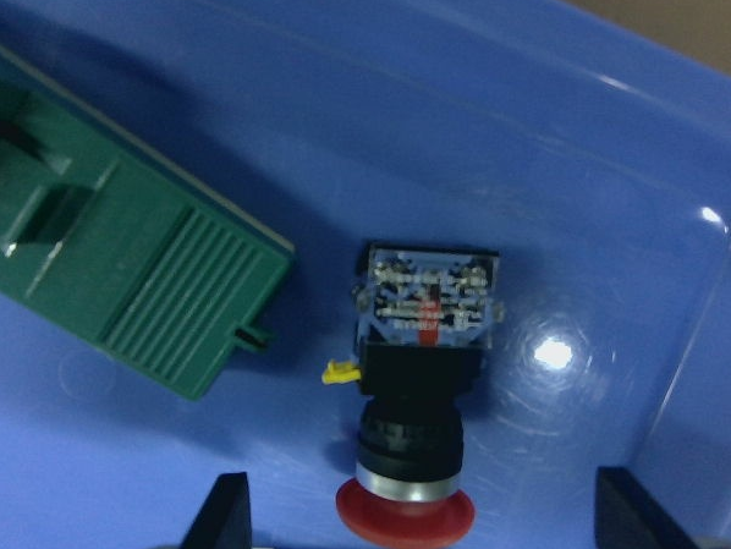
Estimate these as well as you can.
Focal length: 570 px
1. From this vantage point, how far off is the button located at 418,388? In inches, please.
About 5.7 in.
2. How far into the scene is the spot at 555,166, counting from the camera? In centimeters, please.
About 16.5 cm.
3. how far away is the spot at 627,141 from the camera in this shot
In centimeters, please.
About 15.6 cm.
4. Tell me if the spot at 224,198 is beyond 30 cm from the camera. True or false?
False.
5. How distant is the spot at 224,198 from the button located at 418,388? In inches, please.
About 2.9 in.
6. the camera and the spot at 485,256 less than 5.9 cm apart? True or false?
False.
